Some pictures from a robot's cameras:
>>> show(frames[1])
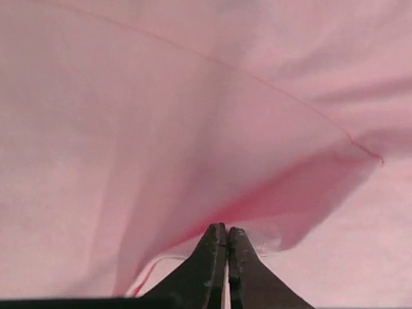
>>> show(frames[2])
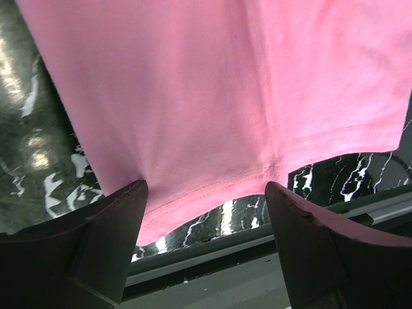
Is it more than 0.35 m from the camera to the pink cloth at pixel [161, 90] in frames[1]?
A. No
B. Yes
A

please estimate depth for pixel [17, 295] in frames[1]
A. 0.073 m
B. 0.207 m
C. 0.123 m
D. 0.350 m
B

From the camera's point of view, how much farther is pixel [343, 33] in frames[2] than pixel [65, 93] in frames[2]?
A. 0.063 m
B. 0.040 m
B

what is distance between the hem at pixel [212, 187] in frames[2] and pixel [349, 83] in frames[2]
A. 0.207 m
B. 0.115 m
B

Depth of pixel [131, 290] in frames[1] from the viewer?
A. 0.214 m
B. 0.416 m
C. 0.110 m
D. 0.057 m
A

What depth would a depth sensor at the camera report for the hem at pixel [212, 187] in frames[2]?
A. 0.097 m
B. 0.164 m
B

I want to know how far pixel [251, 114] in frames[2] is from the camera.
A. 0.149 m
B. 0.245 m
A

